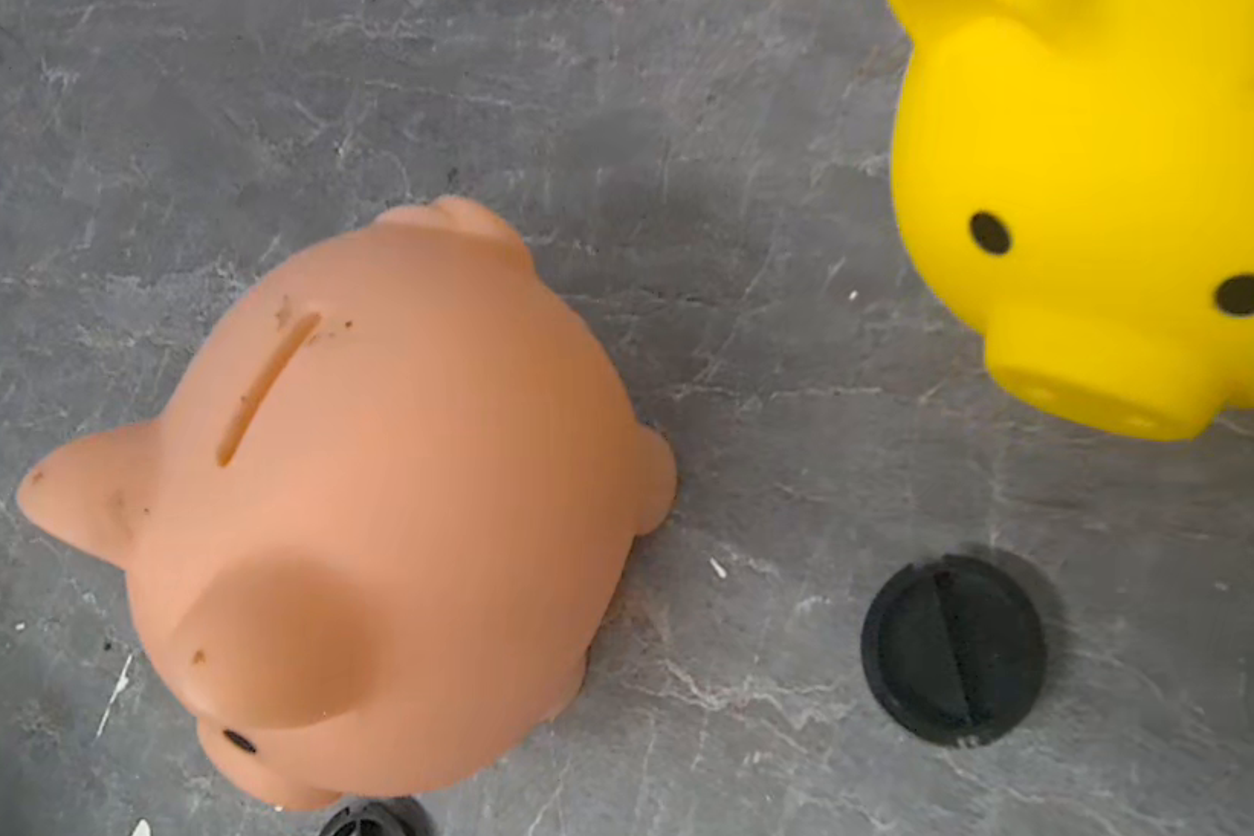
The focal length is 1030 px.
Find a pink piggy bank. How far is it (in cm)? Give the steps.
Position in the image: (382, 499)
Endpoints: (164, 679), (604, 351)
Span in pixels = √((604 − 164)² + (679 − 351)²) = 549 px
Actual span ≈ 9.8 cm
Depth = focal length × actual span / span in pixels = 1030 × 9.8 / 549 = 18.4 cm
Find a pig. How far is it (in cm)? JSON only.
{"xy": [1248, 8], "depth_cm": 13.0}
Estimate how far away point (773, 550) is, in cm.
24.7
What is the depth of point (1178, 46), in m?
0.134
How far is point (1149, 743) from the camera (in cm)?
20.1
